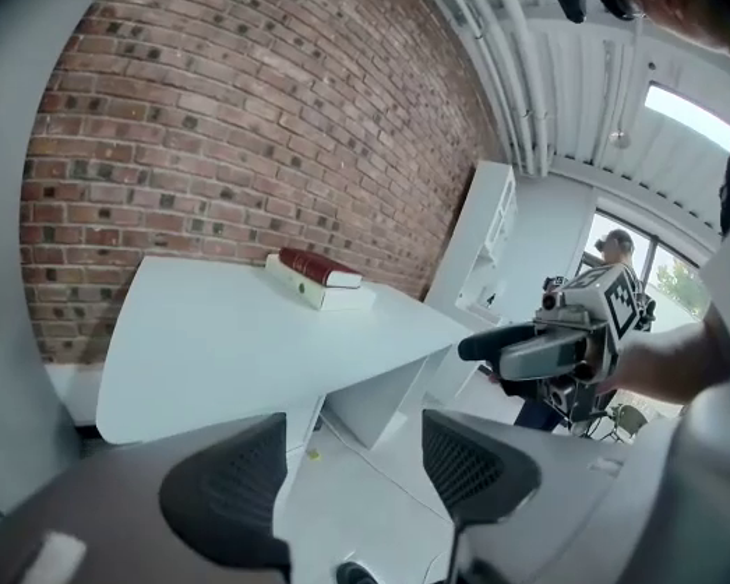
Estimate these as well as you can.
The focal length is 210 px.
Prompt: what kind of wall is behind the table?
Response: it's a reddish-brown brick wall.

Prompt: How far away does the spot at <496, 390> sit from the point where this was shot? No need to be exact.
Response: About 212 cm

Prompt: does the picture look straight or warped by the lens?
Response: it's warped, with the strong curved look of a fisheye lens.

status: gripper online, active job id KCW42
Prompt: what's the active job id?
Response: the active job id is KCW42.

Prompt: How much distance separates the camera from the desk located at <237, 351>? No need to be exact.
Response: About 27 cm

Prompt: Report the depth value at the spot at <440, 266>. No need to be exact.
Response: About 169 cm

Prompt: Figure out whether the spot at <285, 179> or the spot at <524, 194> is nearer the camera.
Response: The spot at <285, 179>

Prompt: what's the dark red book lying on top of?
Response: a cream-coloured book

